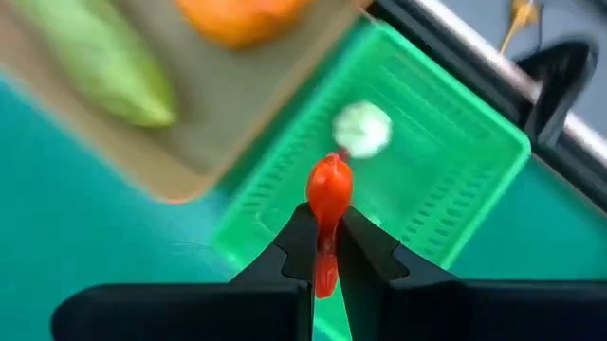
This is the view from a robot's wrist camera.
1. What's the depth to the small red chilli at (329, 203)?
Around 9 centimeters
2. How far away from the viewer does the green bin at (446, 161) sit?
Around 22 centimeters
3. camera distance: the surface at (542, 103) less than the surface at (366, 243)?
No
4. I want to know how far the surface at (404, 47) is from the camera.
Around 17 centimeters
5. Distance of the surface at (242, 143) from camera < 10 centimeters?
No
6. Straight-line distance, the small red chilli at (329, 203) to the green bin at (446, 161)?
Around 16 centimeters
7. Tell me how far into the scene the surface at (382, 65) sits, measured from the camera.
Around 19 centimeters
